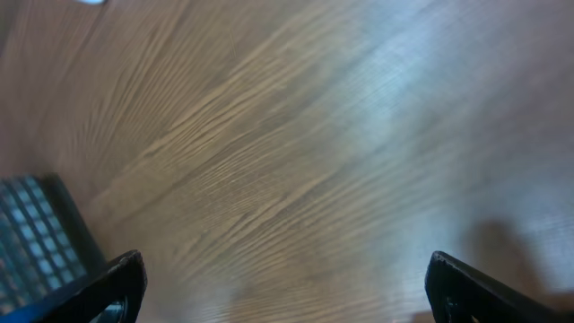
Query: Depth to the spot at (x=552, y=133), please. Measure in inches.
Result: 8.9 inches
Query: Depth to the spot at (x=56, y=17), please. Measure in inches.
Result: 19.7 inches
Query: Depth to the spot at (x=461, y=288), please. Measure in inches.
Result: 3.0 inches
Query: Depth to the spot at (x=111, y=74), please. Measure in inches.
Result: 18.3 inches
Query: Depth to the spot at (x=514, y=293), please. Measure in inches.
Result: 2.6 inches
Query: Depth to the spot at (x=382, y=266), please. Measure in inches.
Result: 12.7 inches
